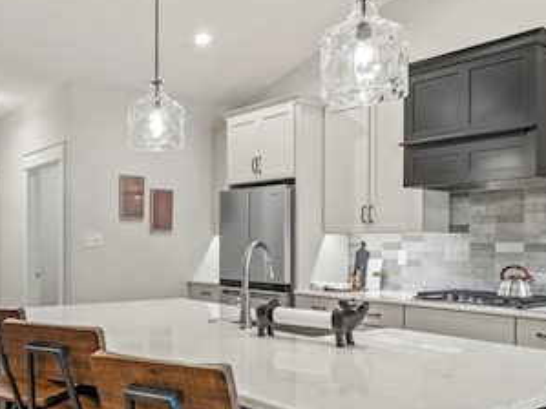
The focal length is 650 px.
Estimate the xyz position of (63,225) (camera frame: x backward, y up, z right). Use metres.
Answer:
(-5.44, -0.18, -1.81)

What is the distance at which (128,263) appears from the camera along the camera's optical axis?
562 cm

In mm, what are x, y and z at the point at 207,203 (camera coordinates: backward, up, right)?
(-6194, 2, -639)

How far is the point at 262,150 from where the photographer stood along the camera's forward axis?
541cm

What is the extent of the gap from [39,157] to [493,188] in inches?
157

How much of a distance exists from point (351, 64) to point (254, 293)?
3197 mm

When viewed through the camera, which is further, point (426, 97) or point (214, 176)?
point (214, 176)

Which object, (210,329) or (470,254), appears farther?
(470,254)

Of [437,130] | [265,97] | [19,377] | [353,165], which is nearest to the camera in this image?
[19,377]

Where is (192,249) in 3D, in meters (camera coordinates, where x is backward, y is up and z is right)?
(-6.08, -0.43, -0.77)

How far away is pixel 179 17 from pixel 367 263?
2373mm

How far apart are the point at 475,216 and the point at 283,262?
1.43 meters

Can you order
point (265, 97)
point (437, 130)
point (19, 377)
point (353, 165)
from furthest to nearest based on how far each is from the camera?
point (265, 97), point (353, 165), point (437, 130), point (19, 377)

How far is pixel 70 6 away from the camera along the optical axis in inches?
177

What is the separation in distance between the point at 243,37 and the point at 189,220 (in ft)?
5.81

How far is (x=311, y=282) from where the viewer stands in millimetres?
5095

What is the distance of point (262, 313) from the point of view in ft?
8.34

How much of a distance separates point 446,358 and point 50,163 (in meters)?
4.57

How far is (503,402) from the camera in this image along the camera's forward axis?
1551 mm

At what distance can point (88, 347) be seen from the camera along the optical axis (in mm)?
2036

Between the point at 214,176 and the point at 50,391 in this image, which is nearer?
the point at 50,391

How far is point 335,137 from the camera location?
202 inches

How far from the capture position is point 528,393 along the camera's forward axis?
1.65 m
